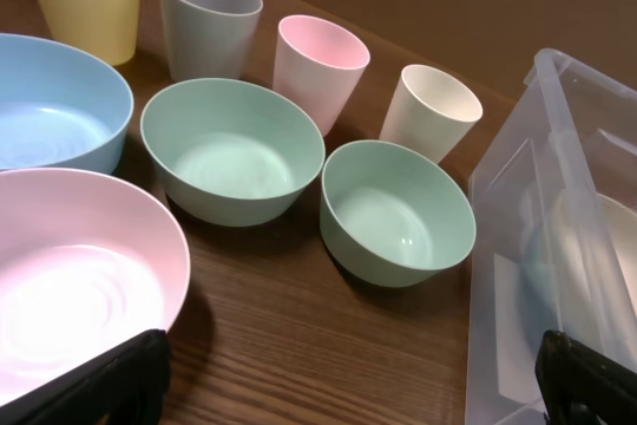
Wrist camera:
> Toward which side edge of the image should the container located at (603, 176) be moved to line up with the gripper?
left
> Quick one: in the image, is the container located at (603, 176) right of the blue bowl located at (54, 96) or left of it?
right
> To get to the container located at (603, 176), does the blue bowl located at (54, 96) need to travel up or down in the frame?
down
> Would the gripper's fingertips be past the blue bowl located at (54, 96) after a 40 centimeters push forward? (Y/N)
Y
